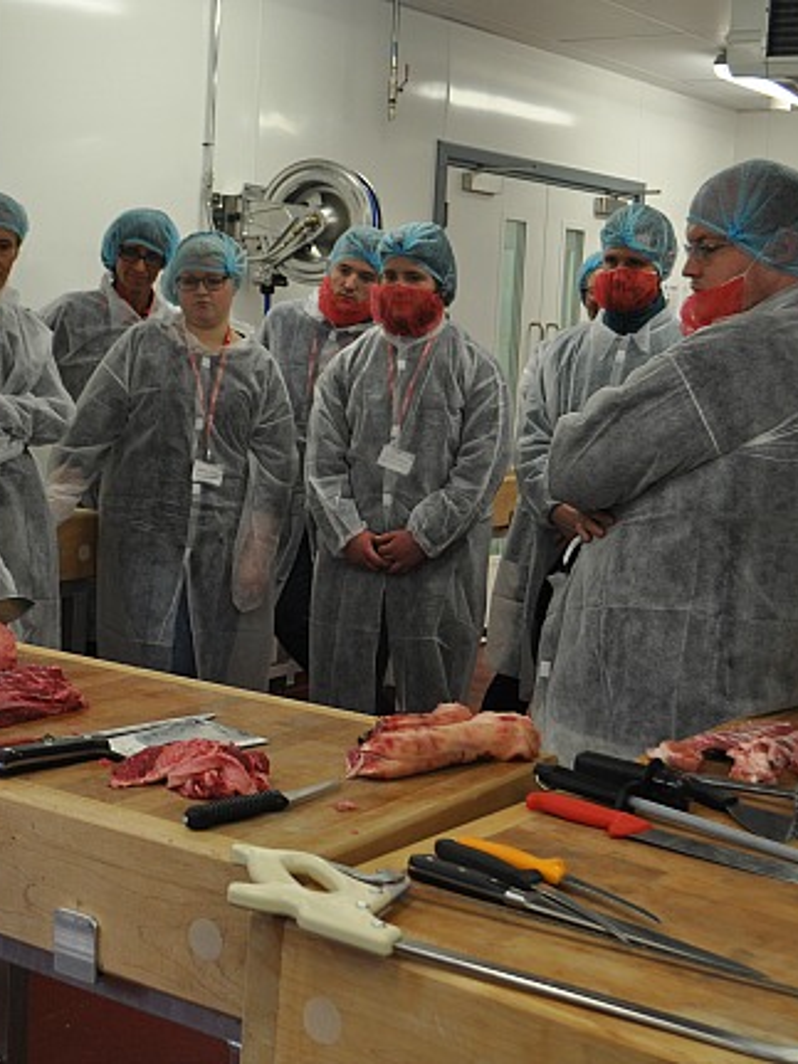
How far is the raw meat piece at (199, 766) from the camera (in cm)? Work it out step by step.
Opposite edges: (110, 769), (270, 769)
Physical span: about 19.5 cm
Span in the image = 270 - 110 = 160 px
Focal length: about 1630 px
Depth = focal length * physical span / span in the image = 1630 * 19.5 / 160 = 198.7 cm
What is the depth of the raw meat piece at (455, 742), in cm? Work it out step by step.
Opposite edges: (346, 758), (538, 731)
Physical span: about 25.0 cm
Span in the image = sqrt((538 - 346)^2 + (758 - 731)^2) = 194 px
Depth = focal length * physical span / span in the image = 1630 * 25.0 / 194 = 210.1 cm
